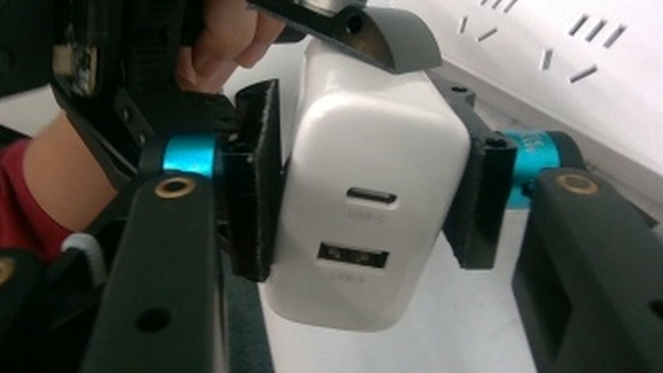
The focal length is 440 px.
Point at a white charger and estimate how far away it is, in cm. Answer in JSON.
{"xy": [379, 138], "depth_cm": 8.4}
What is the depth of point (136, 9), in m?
0.136
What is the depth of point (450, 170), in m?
0.085
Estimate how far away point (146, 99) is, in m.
0.146
